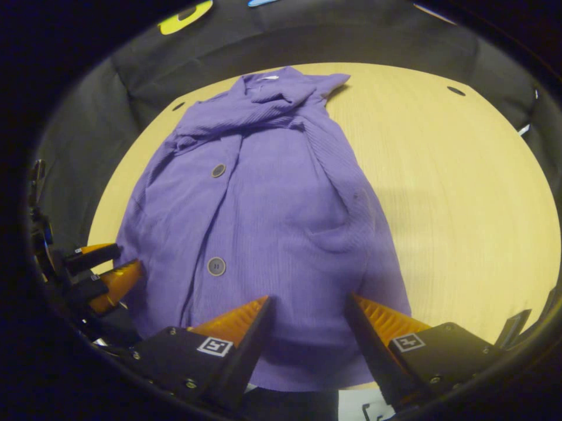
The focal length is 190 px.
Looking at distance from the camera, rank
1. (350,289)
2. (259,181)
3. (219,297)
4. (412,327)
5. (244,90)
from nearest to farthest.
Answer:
(412,327) → (350,289) → (219,297) → (259,181) → (244,90)

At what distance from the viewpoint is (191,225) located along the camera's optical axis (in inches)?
7.76

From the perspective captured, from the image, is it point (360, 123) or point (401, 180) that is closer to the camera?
point (401, 180)

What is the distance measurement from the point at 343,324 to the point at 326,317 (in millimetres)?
16

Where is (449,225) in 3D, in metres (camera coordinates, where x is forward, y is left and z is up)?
(0.123, -0.156, -0.016)

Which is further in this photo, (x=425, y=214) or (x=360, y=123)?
(x=360, y=123)

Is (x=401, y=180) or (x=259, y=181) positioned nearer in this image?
(x=401, y=180)

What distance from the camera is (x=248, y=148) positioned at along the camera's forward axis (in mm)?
236

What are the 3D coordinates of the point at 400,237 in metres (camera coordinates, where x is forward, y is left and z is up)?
(0.137, -0.102, -0.026)

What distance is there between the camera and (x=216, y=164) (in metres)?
0.237

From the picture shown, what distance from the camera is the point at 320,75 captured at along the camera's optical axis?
328 millimetres

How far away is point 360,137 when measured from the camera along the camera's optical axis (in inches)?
7.89

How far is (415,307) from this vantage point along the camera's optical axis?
10.4cm

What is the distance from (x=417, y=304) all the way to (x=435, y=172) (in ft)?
0.515

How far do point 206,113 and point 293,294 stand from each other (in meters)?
0.342

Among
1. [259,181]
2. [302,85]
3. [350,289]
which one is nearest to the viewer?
[350,289]

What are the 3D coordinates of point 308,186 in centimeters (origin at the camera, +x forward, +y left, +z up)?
(17.9, -2.6, 2.6)

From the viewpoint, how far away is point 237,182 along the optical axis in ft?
0.694

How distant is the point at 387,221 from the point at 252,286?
13.2 centimetres

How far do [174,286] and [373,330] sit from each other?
0.193 meters

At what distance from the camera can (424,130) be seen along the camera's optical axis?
0.589 feet

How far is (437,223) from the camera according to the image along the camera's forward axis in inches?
5.08

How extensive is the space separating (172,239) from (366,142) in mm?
266
